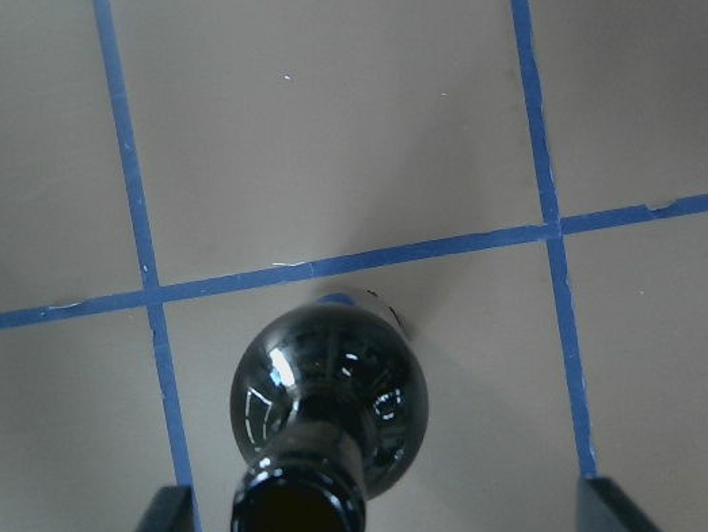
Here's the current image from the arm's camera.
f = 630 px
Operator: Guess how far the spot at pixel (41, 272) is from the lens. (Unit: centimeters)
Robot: 38.2 cm.
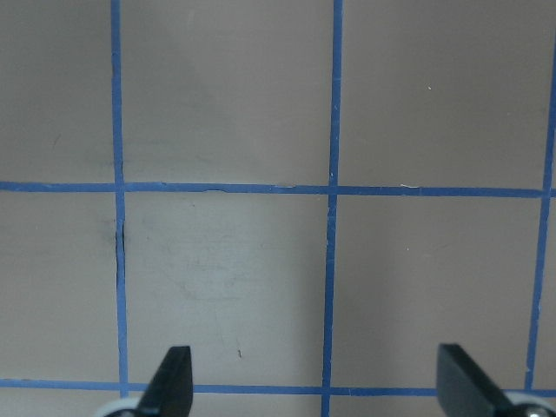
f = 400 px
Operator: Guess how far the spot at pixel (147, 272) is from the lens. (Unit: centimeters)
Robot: 46.5 cm.
